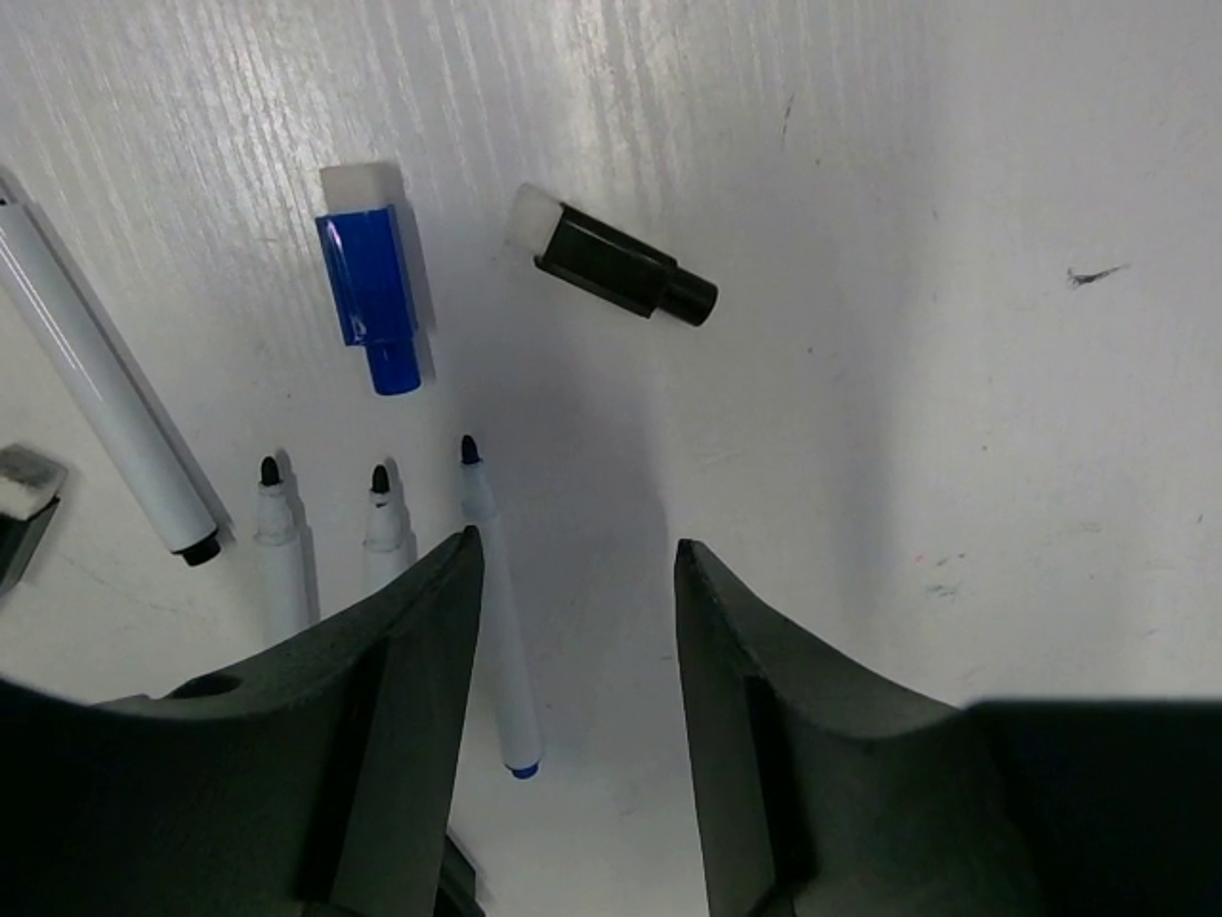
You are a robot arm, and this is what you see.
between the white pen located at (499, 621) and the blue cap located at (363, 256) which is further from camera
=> white pen
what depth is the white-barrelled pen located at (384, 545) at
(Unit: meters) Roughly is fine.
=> 0.16
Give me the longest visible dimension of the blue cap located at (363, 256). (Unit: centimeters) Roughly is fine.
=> 3
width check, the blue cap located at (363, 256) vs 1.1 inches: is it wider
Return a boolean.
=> False
